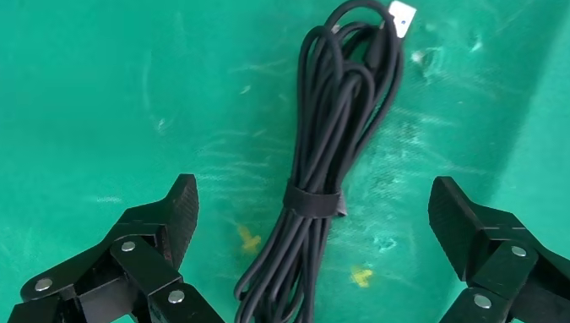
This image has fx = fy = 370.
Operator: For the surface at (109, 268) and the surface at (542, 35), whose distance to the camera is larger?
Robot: surface at (542, 35)
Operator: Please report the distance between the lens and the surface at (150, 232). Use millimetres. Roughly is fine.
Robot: 113
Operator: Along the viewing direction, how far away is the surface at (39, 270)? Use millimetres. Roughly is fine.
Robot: 223
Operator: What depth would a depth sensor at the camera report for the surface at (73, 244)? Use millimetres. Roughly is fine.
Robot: 216
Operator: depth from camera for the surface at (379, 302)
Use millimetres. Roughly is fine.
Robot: 199
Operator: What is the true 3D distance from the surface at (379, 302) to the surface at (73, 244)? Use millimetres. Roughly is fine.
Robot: 178
